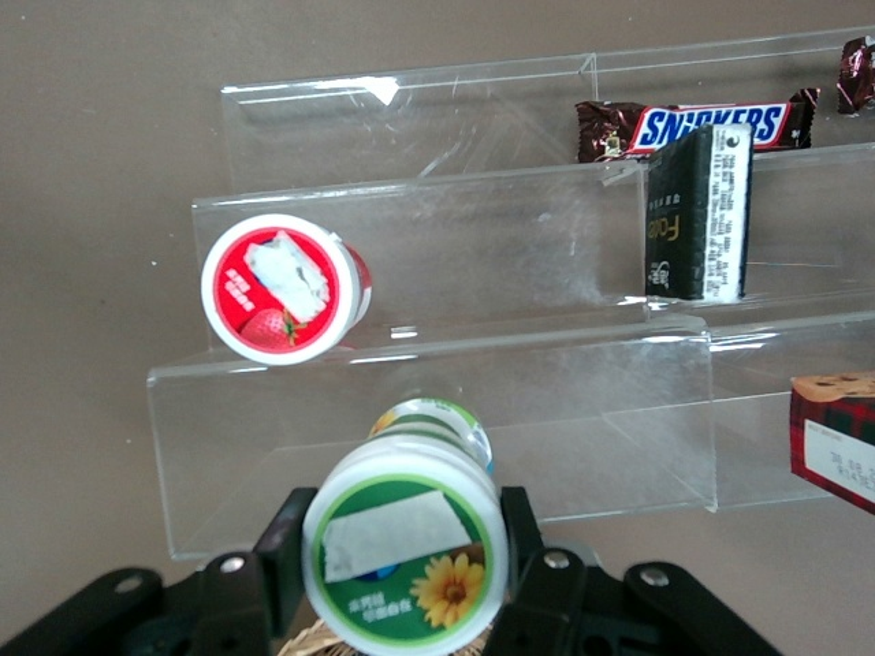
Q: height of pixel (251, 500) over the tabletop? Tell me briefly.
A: Its height is 14.7cm.
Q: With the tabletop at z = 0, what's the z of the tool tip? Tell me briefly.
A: The drop is 20.9cm.
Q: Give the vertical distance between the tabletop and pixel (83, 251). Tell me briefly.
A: It's 0.0cm up.
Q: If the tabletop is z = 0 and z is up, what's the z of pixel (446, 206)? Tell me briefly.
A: Its height is 8.1cm.
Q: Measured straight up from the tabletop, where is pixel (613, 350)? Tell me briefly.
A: Its height is 14.5cm.
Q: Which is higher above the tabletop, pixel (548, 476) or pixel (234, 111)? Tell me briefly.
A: It's pixel (548, 476).
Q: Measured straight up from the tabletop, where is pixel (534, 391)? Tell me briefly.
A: It's 14.6cm up.
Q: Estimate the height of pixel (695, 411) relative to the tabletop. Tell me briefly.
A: It's 14.5cm up.
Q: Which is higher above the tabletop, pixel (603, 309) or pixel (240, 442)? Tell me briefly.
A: Pixel (240, 442) is higher.
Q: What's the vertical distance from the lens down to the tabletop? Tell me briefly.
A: The camera is at 36.0cm.
